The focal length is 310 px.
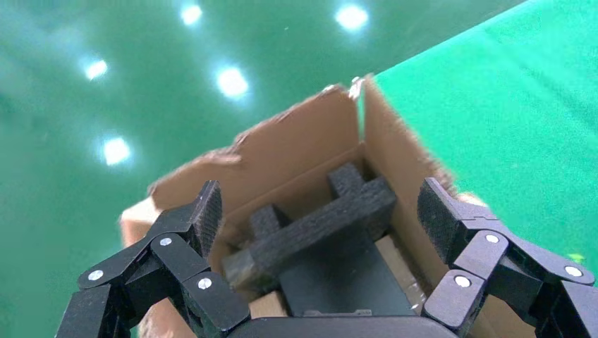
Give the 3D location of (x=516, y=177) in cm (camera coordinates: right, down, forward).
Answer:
(30.7, 0.6, 43.2)

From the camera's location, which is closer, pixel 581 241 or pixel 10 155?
pixel 581 241

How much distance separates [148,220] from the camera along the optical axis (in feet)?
0.98

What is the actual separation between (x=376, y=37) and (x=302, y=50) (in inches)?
5.46

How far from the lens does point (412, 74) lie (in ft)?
1.69

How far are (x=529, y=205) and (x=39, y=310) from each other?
30.44 inches

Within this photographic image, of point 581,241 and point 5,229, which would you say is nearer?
point 581,241

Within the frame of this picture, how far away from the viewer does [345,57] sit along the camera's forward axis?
1.848 ft

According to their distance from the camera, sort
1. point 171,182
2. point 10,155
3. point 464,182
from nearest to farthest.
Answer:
1. point 171,182
2. point 464,182
3. point 10,155

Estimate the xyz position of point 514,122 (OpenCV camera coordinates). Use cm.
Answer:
(32.3, -7.5, 45.7)

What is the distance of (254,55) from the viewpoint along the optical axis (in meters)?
0.60

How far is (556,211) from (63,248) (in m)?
0.78

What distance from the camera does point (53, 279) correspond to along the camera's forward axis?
52.1 cm

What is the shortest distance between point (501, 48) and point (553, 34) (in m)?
0.08

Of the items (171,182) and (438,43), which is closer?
(171,182)

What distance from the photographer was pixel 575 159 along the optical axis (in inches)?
16.76

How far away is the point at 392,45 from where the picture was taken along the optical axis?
0.55m

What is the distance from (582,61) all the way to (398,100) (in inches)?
11.09

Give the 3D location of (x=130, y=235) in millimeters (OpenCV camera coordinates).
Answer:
(-156, 58, 282)

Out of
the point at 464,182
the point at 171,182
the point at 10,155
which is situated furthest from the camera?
the point at 10,155

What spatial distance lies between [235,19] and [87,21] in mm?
399

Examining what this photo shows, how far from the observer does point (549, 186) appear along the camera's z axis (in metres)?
0.42

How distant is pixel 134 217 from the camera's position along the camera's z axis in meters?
0.29
